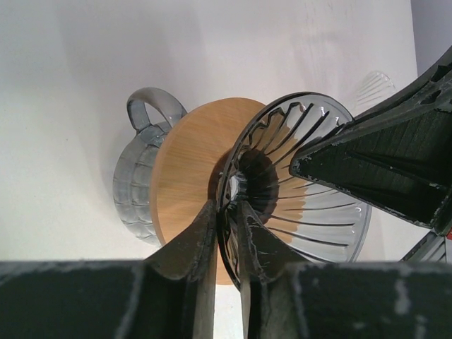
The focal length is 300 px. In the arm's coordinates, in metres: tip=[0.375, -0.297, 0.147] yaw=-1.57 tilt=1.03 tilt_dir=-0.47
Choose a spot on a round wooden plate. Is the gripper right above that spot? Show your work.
Round wooden plate: pixel (203, 135)
Going straight down, the gripper lands at: (190, 200)
Offset right in the picture ≈ 0.008 m
Offset up in the picture ≈ 0.038 m
Picture right, in the arm's axes = (cos(yaw), sin(yaw)) = (cos(-1.57), sin(-1.57)) = (0.001, -1.000)
Picture up, in the arm's axes = (-sin(yaw), cos(yaw)) = (1.000, 0.001)
Move = offset right × picture right + offset up × picture up = 0.008 × (0.001, -1.000) + 0.038 × (1.000, 0.001) = (0.038, -0.008) m
Target = tip + move = (0.375, -0.297) + (0.038, -0.008) = (0.413, -0.305) m
Length of the move = √(0.038² + (-0.008)²) = 0.039 m
Lined up (within 0.02 m)? 0.039 ≥ 0.02, so no
